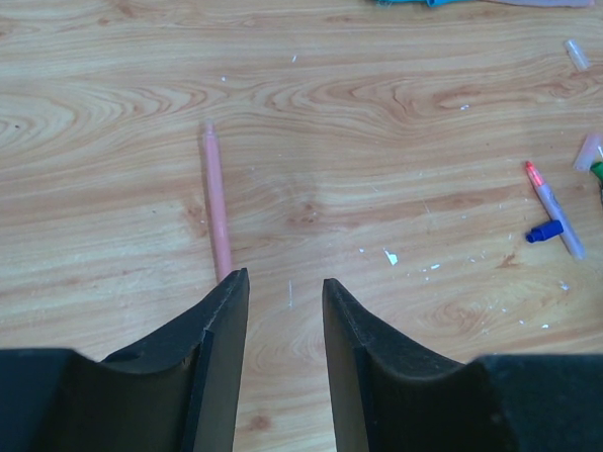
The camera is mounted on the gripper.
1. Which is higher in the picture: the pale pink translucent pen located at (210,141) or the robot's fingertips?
the pale pink translucent pen located at (210,141)
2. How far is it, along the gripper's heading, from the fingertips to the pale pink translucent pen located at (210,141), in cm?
17.1 centimeters
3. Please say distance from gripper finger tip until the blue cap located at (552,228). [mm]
328 millimeters
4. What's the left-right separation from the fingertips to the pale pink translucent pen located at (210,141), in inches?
2.4 inches to the left
